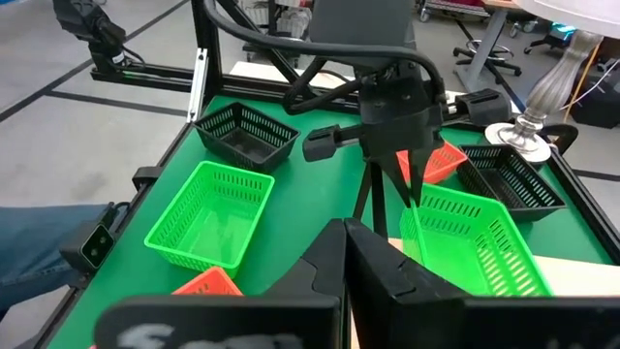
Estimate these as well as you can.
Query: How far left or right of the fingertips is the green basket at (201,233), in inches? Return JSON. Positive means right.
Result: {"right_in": -6.6}
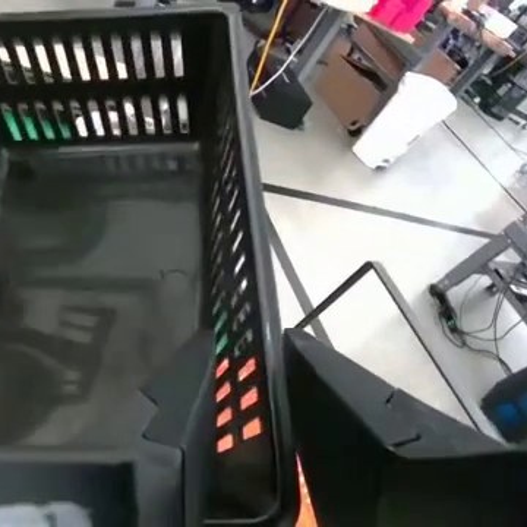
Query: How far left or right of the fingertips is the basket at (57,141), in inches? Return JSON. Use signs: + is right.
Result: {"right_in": -3.5}
